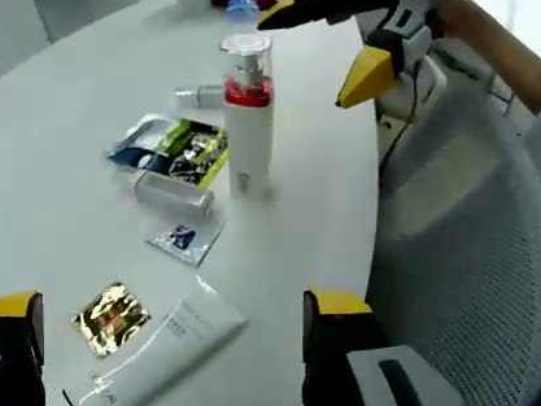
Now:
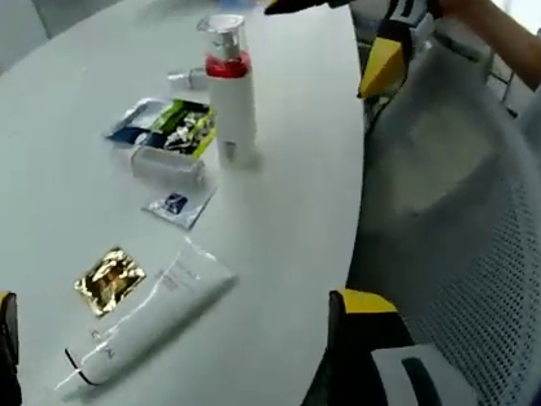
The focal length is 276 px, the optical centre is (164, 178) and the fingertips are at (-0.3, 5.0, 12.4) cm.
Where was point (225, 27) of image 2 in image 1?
[249, 50]
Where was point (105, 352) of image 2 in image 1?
[106, 397]
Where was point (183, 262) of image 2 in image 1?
[190, 304]
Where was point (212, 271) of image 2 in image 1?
[221, 315]
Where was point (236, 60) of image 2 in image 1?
[259, 87]
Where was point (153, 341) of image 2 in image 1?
[157, 387]
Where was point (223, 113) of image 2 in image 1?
[238, 142]
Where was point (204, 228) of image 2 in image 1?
[212, 266]
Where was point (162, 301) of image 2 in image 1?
[167, 345]
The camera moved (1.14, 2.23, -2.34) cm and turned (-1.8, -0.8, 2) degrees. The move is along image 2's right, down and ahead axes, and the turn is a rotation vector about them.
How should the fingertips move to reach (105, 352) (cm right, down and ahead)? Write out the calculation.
Match in image 1: (106, 397)
Lens distortion: too large to triangulate
Depth by eye ~ 18.4 cm
Right of the camera ~ -4.7 cm
Down from the camera ~ 13.8 cm
Offset = (right, down, depth) - fingertips = (-4.7, 13.8, 18.4) - (-0.3, 5.0, 12.4) = (-4.4, 8.8, 6.0) cm
Between the fingers? no
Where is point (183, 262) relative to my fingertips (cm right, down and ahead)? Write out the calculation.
Match in image 1: (190, 304)
Lens distortion: too large to triangulate
Depth by eye ~ 23.9 cm
Right of the camera ~ 1.7 cm
Down from the camera ~ 7.6 cm
Offset = (right, down, depth) - fingertips = (1.7, 7.6, 23.9) - (-0.3, 5.0, 12.4) = (2.0, 2.6, 11.5) cm
Between the fingers? no
